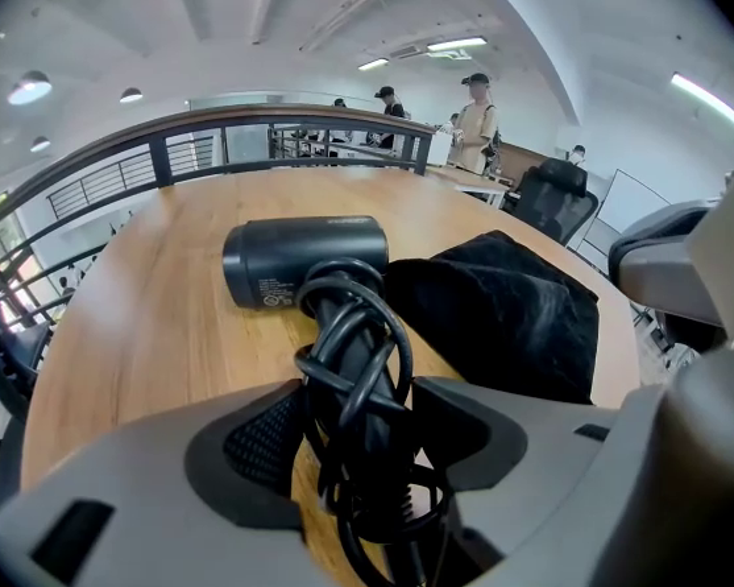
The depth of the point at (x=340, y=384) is 96 millimetres.
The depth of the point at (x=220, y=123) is 446 millimetres.
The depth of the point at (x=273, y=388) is 92 millimetres.
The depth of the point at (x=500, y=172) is 3362 millimetres.
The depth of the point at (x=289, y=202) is 337 millimetres.
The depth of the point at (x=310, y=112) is 577 millimetres.
